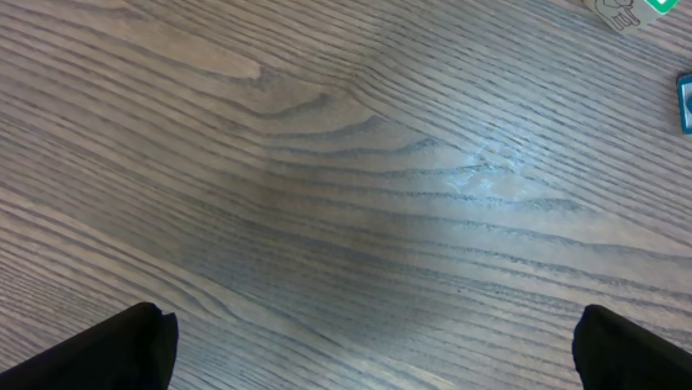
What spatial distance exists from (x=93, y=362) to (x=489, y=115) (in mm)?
196

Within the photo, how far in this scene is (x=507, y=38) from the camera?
0.676 ft

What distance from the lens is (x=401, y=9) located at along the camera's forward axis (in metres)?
0.210

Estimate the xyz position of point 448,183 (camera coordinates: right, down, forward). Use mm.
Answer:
(55, -6, 214)

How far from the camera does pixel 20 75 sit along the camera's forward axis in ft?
0.759

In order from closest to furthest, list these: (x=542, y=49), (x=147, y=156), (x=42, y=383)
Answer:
(x=42, y=383) → (x=542, y=49) → (x=147, y=156)

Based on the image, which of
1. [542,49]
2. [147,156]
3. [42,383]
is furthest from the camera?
[147,156]

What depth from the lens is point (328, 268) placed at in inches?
8.80

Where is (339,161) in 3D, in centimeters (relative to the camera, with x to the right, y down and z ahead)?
(-0.3, -1.8, 21.9)

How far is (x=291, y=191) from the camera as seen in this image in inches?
8.75

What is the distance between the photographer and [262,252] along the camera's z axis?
0.226 meters

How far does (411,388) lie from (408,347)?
2.4 cm

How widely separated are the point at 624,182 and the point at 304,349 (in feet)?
0.647

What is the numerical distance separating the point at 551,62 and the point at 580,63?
1.5 cm

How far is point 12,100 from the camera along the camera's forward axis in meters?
0.233

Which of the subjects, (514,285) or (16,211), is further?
(16,211)

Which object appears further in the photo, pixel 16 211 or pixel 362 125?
pixel 16 211

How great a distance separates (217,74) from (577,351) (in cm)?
20.7

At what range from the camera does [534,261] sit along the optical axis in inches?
8.40

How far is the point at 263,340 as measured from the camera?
230mm

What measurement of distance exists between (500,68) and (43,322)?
29.7 centimetres

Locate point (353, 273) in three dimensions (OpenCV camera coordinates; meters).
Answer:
(0.004, 0.043, 0.223)
